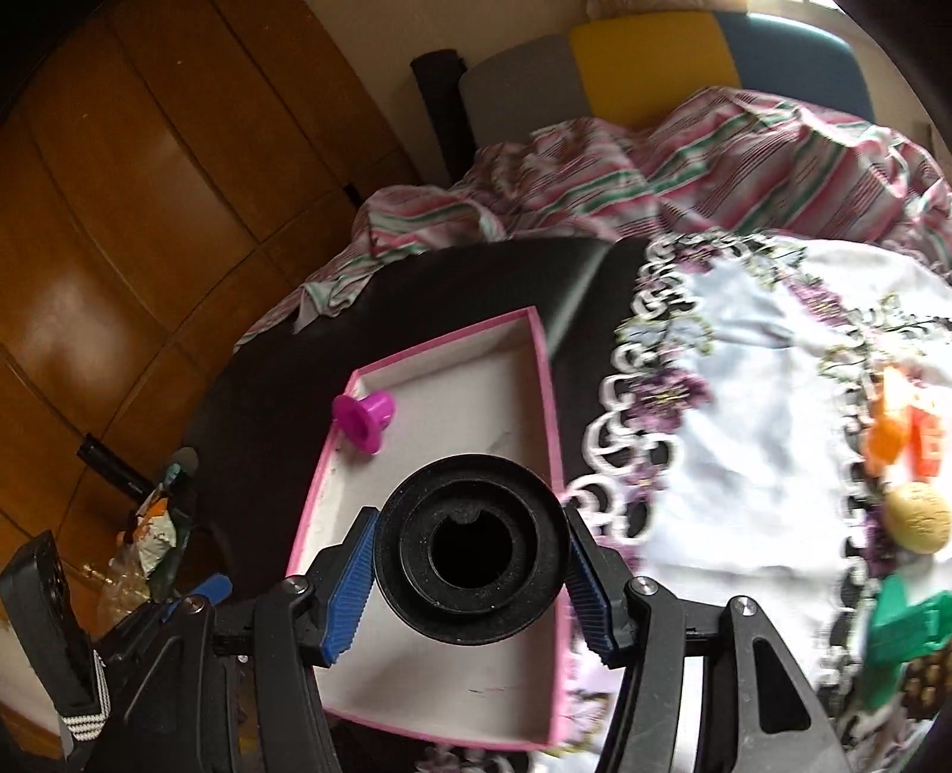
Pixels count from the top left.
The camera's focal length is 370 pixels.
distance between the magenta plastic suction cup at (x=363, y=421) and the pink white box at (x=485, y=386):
106 mm
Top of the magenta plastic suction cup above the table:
53 mm
